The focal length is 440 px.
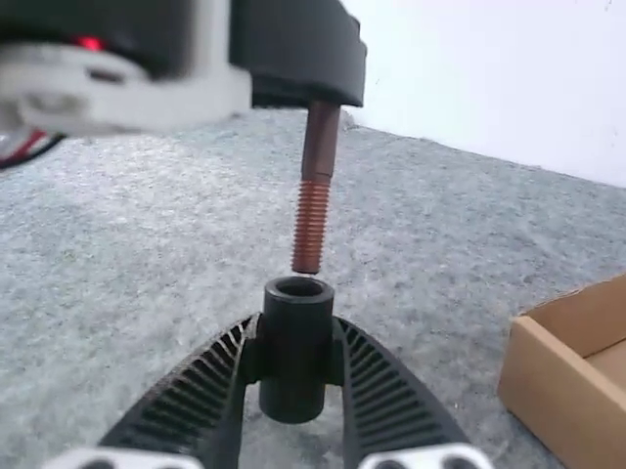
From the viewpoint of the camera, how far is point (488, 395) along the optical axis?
0.581 feet

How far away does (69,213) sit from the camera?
312 mm

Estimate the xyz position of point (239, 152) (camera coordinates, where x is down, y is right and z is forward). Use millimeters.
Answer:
(-78, -79, 420)

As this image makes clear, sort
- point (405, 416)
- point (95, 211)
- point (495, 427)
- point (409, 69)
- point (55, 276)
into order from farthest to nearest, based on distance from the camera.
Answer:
point (409, 69), point (95, 211), point (55, 276), point (495, 427), point (405, 416)

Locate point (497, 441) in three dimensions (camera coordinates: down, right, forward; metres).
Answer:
(0.074, 0.063, 0.160)

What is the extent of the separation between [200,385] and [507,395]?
124mm

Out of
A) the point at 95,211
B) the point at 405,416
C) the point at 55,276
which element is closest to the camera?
the point at 405,416

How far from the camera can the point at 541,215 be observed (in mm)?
308

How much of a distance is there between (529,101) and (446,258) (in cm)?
19.3

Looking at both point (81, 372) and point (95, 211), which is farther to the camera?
point (95, 211)

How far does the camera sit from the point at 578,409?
0.14 metres

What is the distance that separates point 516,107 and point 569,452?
307 mm

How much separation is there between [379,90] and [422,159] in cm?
10.4

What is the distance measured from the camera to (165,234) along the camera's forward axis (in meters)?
0.29

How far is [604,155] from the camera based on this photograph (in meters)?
0.35

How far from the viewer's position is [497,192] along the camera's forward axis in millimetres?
339

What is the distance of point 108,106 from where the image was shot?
0.06 metres

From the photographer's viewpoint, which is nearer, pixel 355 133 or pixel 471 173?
pixel 471 173

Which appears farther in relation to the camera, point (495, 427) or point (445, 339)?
point (445, 339)

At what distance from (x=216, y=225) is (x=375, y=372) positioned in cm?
22.0

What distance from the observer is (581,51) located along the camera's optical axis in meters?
0.33

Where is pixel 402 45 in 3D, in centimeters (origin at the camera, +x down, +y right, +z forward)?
(-18.1, 7.6, 42.0)

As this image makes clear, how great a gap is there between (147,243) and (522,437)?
227mm
